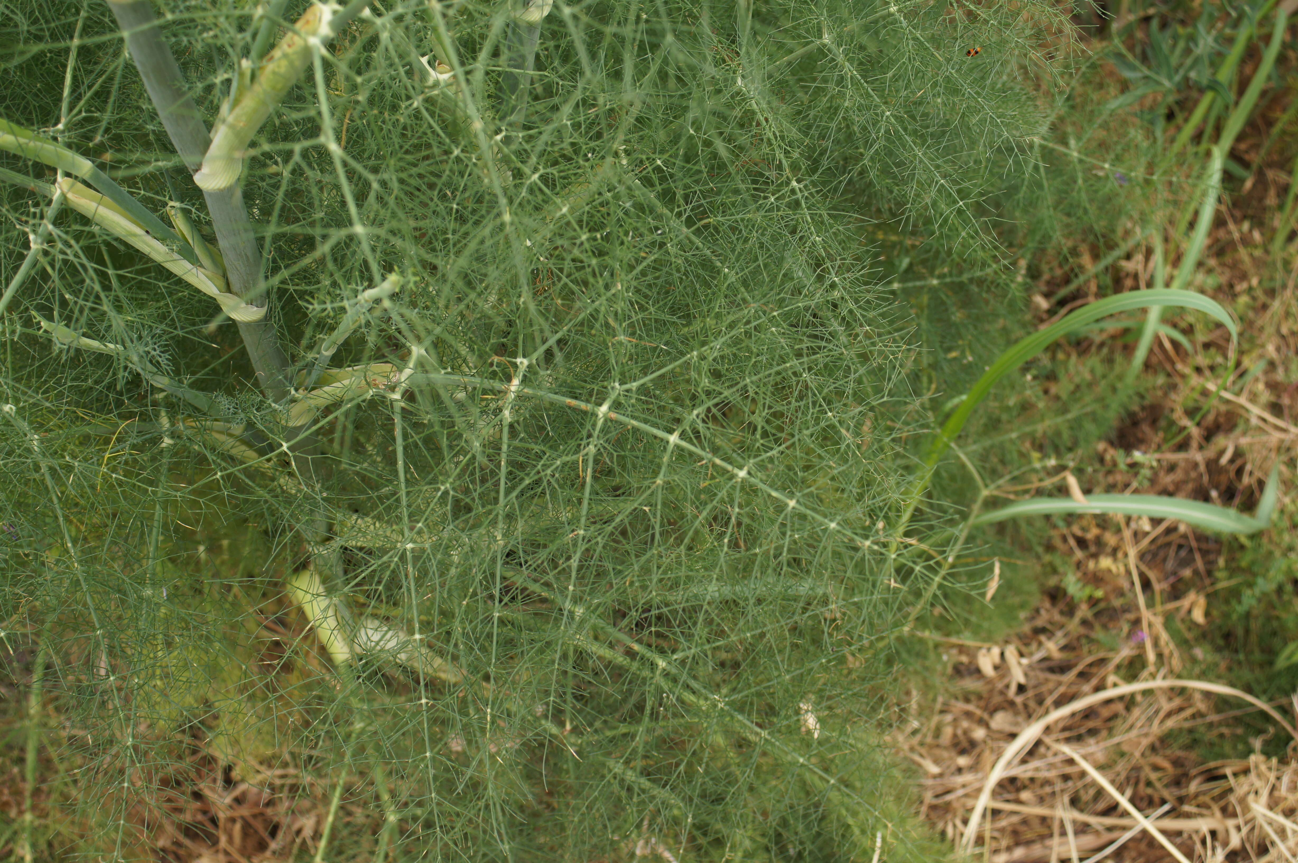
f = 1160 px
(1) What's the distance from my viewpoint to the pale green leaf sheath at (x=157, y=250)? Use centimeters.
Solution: Around 41 cm.
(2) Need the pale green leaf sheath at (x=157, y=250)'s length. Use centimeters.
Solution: My estimate is 8 cm.
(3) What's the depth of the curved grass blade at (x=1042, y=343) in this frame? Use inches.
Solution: Approximately 22 in.
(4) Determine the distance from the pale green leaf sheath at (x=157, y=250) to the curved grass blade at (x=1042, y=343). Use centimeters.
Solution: They're about 39 cm apart.
